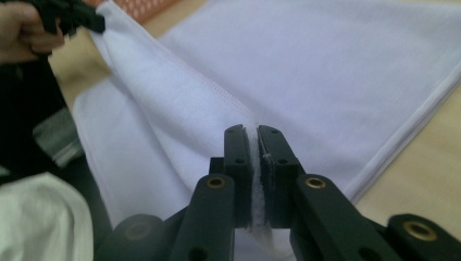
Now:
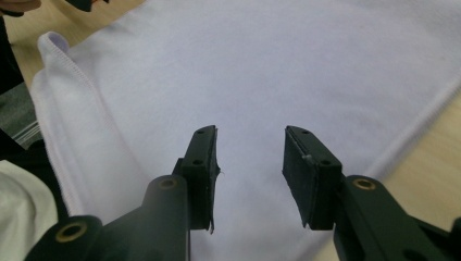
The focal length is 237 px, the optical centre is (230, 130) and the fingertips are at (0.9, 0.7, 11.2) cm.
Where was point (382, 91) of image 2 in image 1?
[380, 92]
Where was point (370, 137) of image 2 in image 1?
[370, 132]
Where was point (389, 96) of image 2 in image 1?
[387, 96]
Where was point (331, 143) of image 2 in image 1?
[334, 139]
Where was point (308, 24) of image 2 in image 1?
[311, 39]
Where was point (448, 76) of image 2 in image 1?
[441, 74]
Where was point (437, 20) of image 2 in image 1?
[430, 26]
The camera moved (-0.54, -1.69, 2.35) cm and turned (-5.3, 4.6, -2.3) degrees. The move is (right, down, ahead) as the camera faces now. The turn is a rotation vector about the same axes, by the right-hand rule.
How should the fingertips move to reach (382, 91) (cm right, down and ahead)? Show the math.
Same point in image 1: (380, 92)
Lens distortion: small
With the camera's turn undone = (380, 92) rotated by (5.3, -4.6, 2.3) degrees = (359, 77)
Shift in x = 359 - 382 = -23 px
Pixels from centre = 359 - 230 = 129 px
Depth = (focal length * move right - pixels from centre * move ahead) / shift = (237 * (-0.54) - 129 * 2.35) / (-23) = (-127.98 - 303.15) / (-23) = -431.13 / (-23) = 18.7 cm
Right of the camera = (x - centre x) * depth / focal length = (382 - 230) * 18.7 / 237 = 12.0 cm
Down from the camera = (y - centre y) * depth / focal length = (91 - 130) * 18.7 / 237 = -3.1 cm
From the fingertips = (right, down, depth) - fingertips = (12.0, -3.1, 18.7) - (0.9, 0.7, 11.2) = (11.1, -3.8, 7.5) cm
Between the fingers? no
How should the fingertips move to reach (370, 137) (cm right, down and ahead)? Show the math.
Same point in image 1: (370, 132)
Lens distortion: small
With the camera's turn undone = (370, 132) rotated by (5.3, -4.6, 2.3) degrees = (346, 115)
Shift in x = 346 - 370 = -24 px
Pixels from centre = 346 - 230 = 116 px
Depth = (focal length * move right - pixels from centre * move ahead) / shift = (237 * (-0.54) - 116 * 2.35) / (-24) = (-127.98 - 272.6) / (-24) = -400.58 / (-24) = 16.7 cm
Right of the camera = (x - centre x) * depth / focal length = (370 - 230) * 16.7 / 237 = 9.9 cm
Down from the camera = (y - centre y) * depth / focal length = (137 - 130) * 16.7 / 237 = 0.5 cm
From the fingertips = (right, down, depth) - fingertips = (9.9, 0.5, 16.7) - (0.9, 0.7, 11.2) = (9.0, -0.2, 5.5) cm
Between the fingers? no
